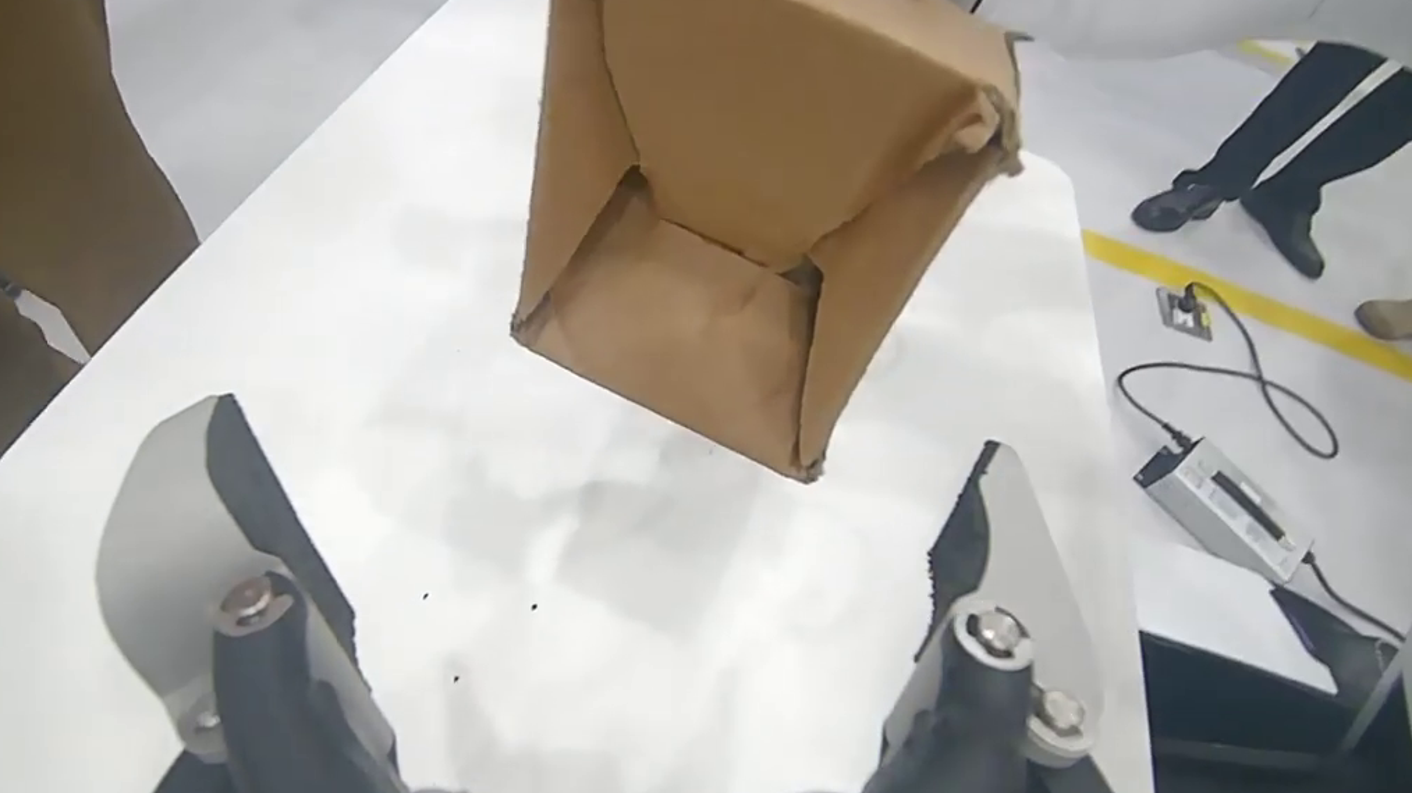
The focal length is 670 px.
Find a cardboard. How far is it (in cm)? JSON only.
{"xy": [761, 143], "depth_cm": 11.1}
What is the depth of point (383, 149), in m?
0.469
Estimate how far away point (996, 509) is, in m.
0.100
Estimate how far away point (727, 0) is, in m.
0.091
